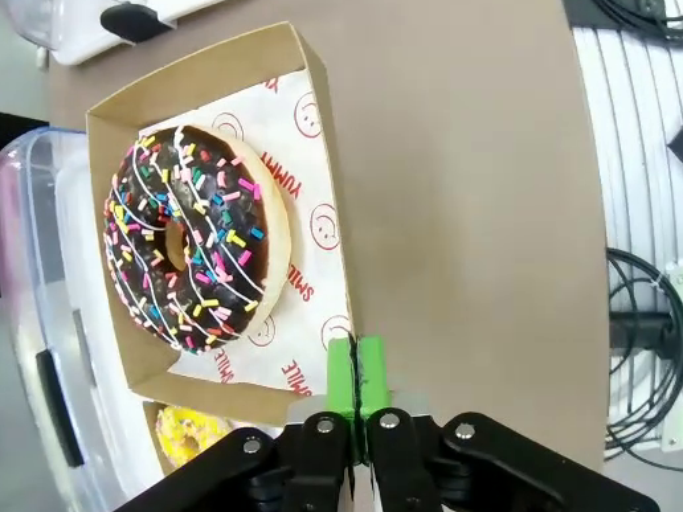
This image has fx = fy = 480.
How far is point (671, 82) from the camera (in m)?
0.443
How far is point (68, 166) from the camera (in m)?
0.344
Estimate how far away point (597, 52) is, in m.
0.470
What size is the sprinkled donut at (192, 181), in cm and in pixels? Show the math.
Real size: about 8.6 cm
Opposite edges: (160, 130), (230, 341)
Apparent size = sqrt((230 - 160)^2 + (341 - 130)^2) = 222 px
